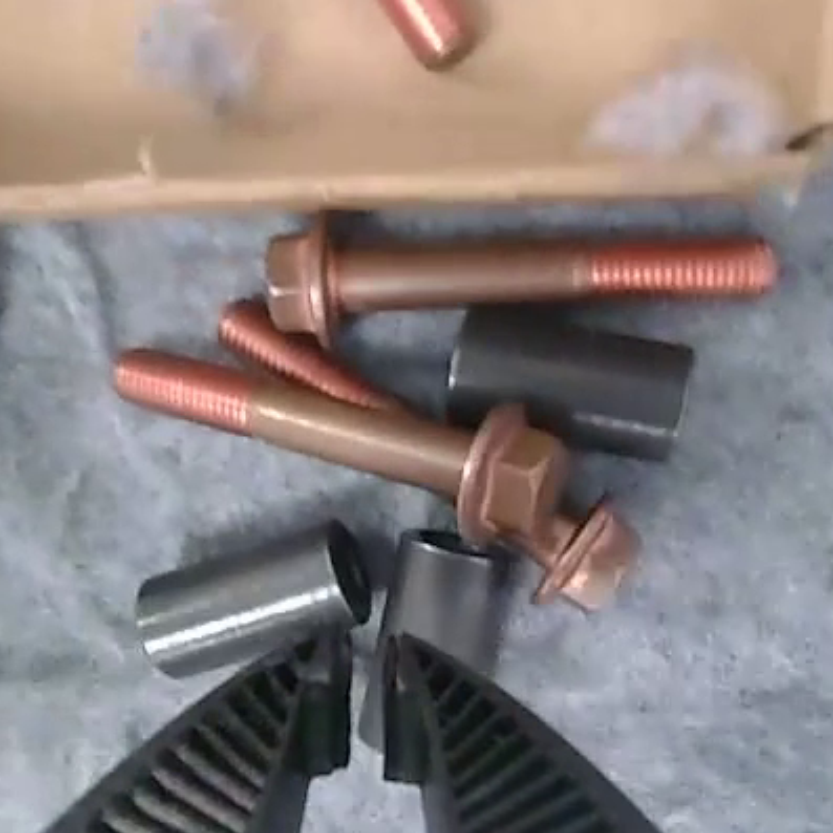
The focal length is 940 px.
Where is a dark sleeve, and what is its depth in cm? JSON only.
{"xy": [571, 385], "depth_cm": 13.8}
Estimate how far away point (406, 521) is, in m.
0.160
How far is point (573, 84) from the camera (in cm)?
14.5
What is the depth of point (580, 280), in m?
0.143
